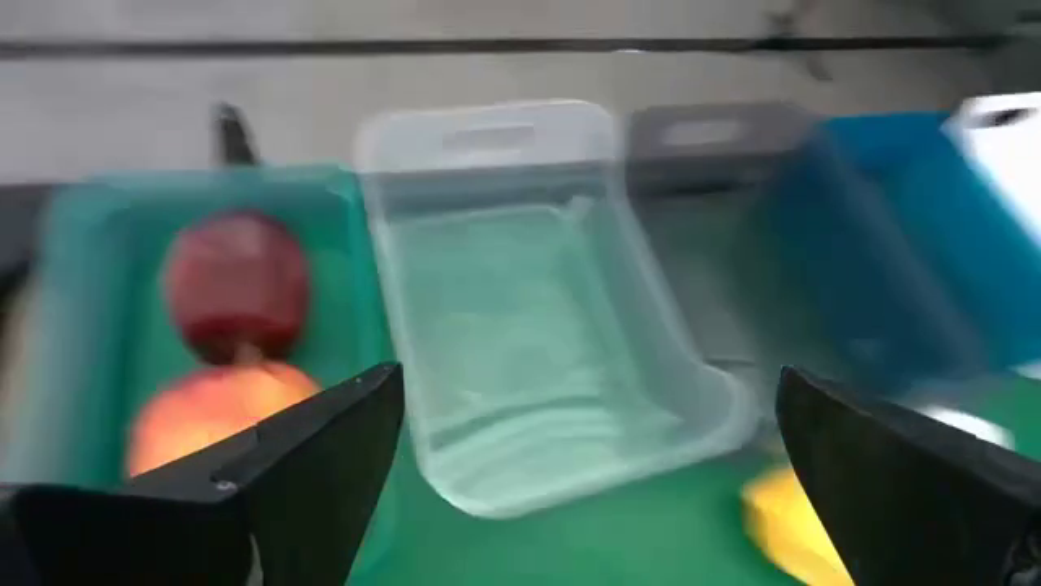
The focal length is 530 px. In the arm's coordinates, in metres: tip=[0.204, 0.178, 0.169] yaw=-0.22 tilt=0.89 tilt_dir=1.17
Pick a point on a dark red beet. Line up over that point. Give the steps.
Dark red beet: at (239, 284)
Spot straight below the gripper: (467, 511)
Offset right in the picture ≈ -0.113 m
Offset up in the picture ≈ 0.082 m
Picture right, in the arm's axes = (cos(yaw), sin(yaw)) = (cos(-0.22), sin(-0.22)) = (0.976, -0.218)
Picture up, in the arm's axes = (-sin(yaw), cos(yaw)) = (0.218, 0.976)
Move = offset right × picture right + offset up × picture up = -0.113 × (0.976, -0.218) + 0.082 × (0.218, 0.976) = (-0.092, 0.105) m
New position = tip + move = (0.204, 0.178) + (-0.092, 0.105) = (0.112, 0.283) m
Distance to move = √((-0.092)² + 0.105²) = 0.140 m
Lined up to begin with (within 0.02 m)? 0.140 ≥ 0.02, so no
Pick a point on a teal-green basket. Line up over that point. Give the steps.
Teal-green basket: at (98, 259)
Spot straight below the gripper: (467, 511)
Offset right in the picture ≈ -0.191 m
Offset up in the picture ≈ 0.105 m
Picture right, in the arm's axes = (cos(yaw), sin(yaw)) = (cos(-0.22), sin(-0.22)) = (0.976, -0.218)
Picture up, in the arm's axes = (-sin(yaw), cos(yaw)) = (0.218, 0.976)
Move = offset right × picture right + offset up × picture up = -0.191 × (0.976, -0.218) + 0.105 × (0.218, 0.976) = (-0.164, 0.144) m
New position = tip + move = (0.204, 0.178) + (-0.164, 0.144) = (0.040, 0.322) m
Distance to move = √((-0.164)² + 0.144²) = 0.218 m
Lined up to begin with (within 0.02 m)? 0.218 ≥ 0.02, so no
